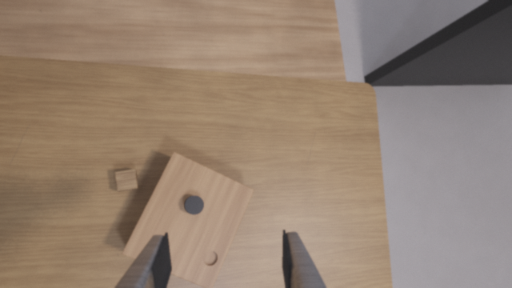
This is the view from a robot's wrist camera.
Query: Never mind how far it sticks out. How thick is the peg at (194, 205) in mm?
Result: 17 millimetres.
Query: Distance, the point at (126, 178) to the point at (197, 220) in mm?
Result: 81 millimetres.
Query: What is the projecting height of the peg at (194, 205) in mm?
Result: 11 millimetres.
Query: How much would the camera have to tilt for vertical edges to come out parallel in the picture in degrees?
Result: 72°.
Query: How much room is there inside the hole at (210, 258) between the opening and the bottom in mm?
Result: 4 millimetres.
